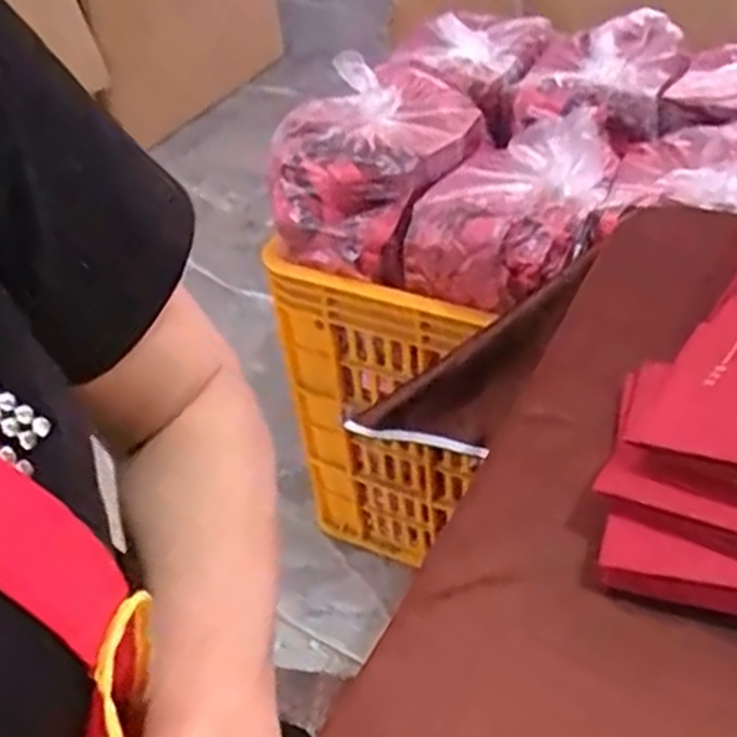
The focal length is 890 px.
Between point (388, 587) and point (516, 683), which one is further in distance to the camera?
point (388, 587)

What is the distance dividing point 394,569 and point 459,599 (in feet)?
2.245

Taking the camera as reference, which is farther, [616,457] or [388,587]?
[388,587]

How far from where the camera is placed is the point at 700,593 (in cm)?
39.4

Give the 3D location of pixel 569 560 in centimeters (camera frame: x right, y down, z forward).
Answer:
(9.7, 9.3, 43.2)

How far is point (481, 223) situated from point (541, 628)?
1.273 ft

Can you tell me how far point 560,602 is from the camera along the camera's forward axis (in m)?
0.415

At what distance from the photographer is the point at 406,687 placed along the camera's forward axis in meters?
0.389

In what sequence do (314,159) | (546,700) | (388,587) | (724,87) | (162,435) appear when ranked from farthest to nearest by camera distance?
(388,587), (724,87), (314,159), (546,700), (162,435)

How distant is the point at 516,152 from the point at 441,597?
0.532 meters

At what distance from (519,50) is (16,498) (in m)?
0.871

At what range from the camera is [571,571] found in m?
0.427

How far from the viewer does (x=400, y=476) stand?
99.1 cm

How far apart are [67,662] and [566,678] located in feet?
0.810

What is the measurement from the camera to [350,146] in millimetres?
804

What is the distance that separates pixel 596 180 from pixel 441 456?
12.60 inches

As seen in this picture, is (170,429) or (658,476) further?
(658,476)

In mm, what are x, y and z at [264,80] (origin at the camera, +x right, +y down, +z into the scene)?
(-274, -759, 2353)

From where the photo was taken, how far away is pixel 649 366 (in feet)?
1.733

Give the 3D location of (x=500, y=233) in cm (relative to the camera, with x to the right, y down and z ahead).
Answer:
(10.3, -10.5, 70.0)

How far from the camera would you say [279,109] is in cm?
237.0

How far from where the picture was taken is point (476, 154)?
84.8 centimetres

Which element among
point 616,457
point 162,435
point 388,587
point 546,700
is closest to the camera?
point 162,435
